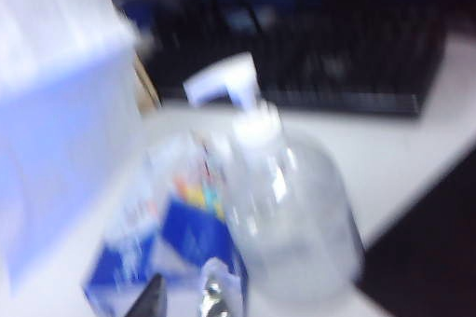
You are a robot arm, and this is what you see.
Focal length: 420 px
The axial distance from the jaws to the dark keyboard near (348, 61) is 0.352 m.
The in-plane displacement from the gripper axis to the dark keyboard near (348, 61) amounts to 0.135 m to the right and 0.106 m down.
